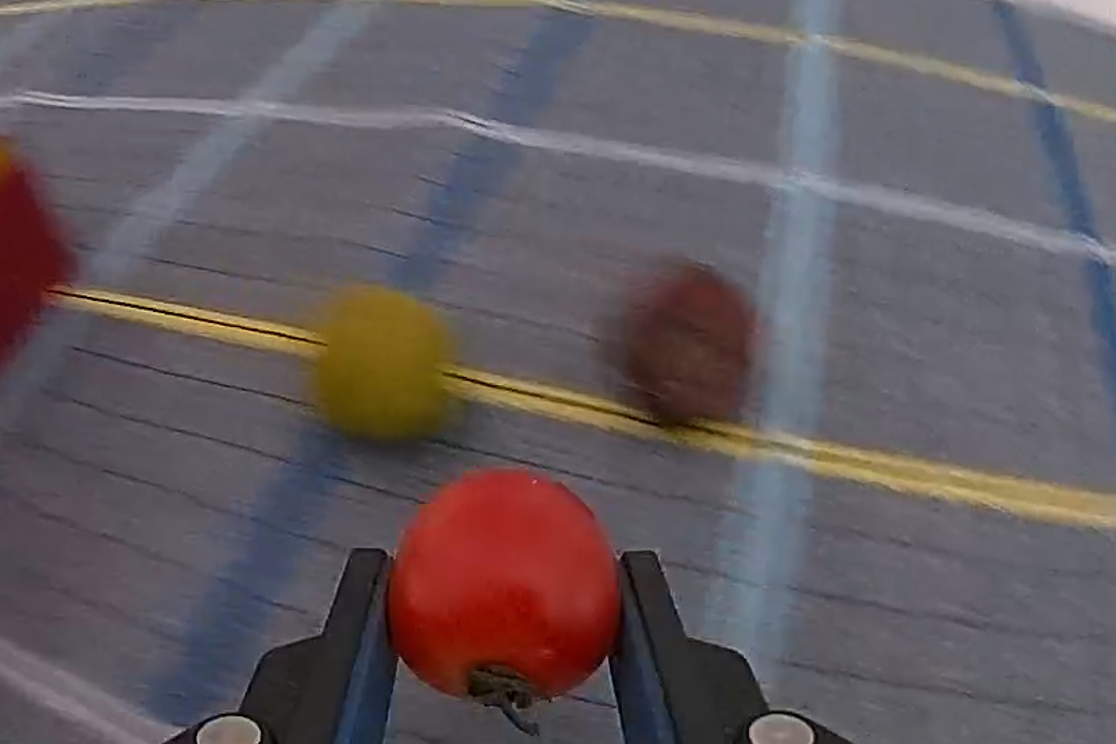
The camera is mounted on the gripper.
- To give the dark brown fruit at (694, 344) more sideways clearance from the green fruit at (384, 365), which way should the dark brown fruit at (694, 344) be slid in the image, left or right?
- right
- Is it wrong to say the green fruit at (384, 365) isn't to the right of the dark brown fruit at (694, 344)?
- no
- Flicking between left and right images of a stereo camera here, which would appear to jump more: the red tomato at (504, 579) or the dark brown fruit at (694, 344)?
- the red tomato
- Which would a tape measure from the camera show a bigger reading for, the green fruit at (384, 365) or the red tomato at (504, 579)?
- the green fruit
